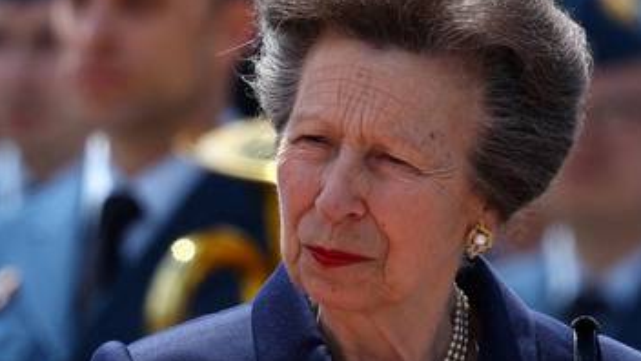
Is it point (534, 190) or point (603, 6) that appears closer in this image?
point (534, 190)

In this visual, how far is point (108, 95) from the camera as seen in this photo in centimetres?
1241

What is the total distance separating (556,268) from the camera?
56.2 feet

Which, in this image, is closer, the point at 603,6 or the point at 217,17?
the point at 217,17

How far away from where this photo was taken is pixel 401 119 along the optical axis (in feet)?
25.0

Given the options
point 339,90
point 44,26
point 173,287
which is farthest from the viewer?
point 44,26

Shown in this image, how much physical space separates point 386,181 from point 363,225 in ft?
0.23

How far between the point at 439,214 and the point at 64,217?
4.83 m

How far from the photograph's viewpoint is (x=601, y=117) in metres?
17.0

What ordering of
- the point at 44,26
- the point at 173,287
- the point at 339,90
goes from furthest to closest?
1. the point at 44,26
2. the point at 173,287
3. the point at 339,90

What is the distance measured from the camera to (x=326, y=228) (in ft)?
25.0

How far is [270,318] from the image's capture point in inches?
305

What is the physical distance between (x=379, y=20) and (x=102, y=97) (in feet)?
15.9

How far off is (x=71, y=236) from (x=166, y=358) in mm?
4970

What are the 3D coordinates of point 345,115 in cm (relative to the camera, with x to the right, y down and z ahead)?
(3, -9, 760)

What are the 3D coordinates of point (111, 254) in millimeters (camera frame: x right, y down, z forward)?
(-462, 163, 12330)

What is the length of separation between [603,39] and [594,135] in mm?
523

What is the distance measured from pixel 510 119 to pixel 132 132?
4.77m

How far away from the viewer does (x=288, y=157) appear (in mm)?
7686

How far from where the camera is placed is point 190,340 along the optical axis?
7.64m

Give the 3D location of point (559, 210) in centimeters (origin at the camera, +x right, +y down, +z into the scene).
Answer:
(75, 9, 1744)

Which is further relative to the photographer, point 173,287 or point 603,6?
point 603,6

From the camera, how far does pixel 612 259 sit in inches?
677
